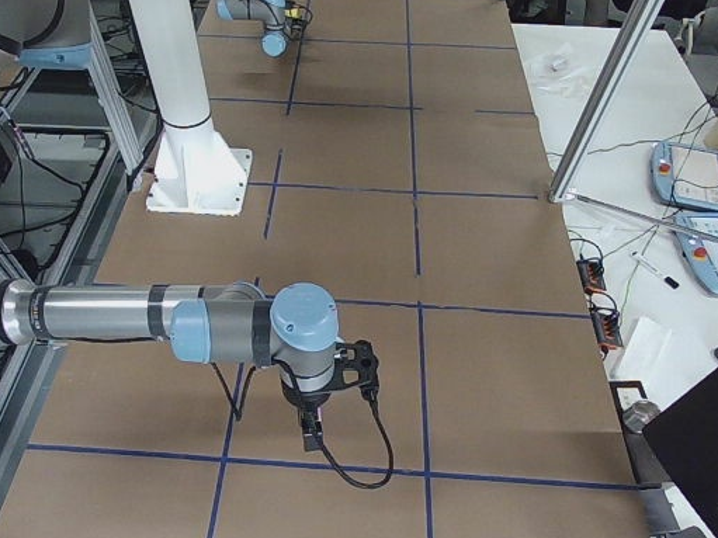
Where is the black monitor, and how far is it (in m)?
(717, 437), 0.823 m
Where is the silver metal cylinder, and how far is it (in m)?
(635, 417), 1.080 m
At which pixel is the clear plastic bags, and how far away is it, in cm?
(557, 75), 195.3 cm
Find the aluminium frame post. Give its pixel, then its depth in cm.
(644, 9), 101.5 cm
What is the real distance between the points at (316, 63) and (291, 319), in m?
1.570
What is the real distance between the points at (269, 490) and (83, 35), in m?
0.792
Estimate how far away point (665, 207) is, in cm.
157.1
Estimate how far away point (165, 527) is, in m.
0.951
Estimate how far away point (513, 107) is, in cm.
170.5
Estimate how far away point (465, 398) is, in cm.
110.0
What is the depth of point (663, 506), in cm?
104.2
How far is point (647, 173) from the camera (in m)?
1.656
